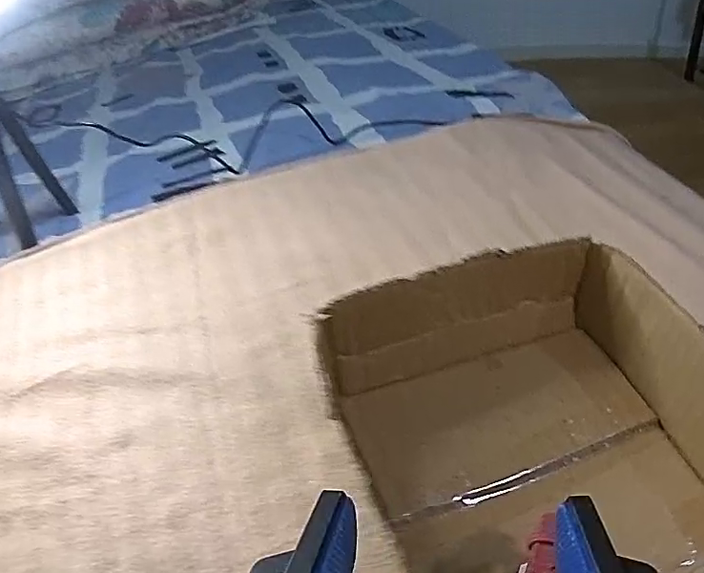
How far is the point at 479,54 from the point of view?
31.72 inches

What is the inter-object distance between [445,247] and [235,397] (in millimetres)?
183

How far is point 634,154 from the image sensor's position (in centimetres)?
54.7

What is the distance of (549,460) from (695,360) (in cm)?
8.8

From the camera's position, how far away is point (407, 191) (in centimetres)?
47.1

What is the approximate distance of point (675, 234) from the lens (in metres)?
0.411

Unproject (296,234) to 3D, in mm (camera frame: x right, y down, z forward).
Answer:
(-42, -39, 435)

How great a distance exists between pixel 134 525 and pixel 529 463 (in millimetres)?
199

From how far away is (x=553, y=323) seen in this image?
0.327 m

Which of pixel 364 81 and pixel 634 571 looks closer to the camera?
pixel 634 571

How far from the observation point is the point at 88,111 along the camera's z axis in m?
0.761

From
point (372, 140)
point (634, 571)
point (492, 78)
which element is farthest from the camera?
point (492, 78)

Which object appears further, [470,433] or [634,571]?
[470,433]

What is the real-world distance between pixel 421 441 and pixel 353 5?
106.1 cm

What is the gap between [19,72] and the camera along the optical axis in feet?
2.832

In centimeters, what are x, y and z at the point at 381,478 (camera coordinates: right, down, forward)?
(1.2, 8.9, 26.6)

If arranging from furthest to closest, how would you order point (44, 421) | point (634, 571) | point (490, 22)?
point (490, 22) > point (44, 421) > point (634, 571)

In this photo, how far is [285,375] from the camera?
0.331 metres

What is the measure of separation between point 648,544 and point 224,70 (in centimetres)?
81.1

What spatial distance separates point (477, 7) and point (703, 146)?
770mm

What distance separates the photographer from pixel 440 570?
0.748 feet

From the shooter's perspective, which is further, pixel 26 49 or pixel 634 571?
pixel 26 49

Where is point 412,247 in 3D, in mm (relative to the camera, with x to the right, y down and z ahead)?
(42, -27, 415)
